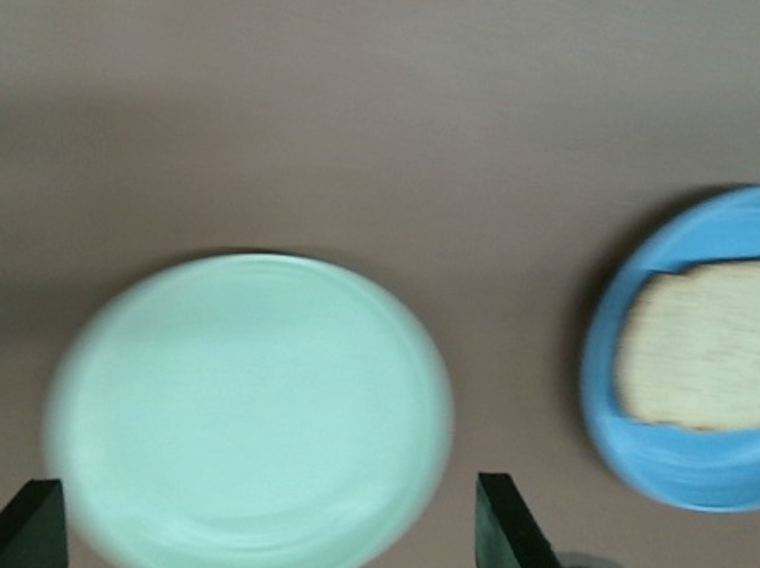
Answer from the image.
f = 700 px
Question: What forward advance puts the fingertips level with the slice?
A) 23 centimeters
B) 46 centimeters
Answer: A) 23 centimeters

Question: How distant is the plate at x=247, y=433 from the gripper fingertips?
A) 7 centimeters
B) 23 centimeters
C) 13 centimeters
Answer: B) 23 centimeters

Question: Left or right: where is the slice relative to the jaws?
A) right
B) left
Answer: A) right

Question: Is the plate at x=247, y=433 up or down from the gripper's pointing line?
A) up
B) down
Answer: B) down

